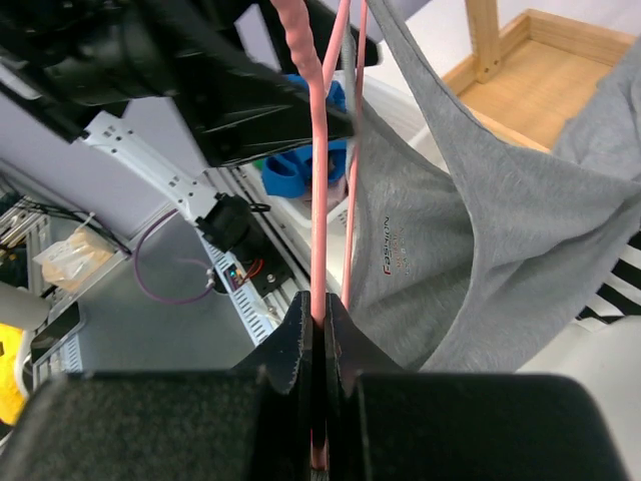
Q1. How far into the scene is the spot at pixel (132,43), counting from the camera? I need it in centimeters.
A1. 18.7 cm

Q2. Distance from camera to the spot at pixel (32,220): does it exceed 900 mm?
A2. yes

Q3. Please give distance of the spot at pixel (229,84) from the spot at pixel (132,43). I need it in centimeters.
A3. 4.8 cm

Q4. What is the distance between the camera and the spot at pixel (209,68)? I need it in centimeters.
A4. 19.3 cm

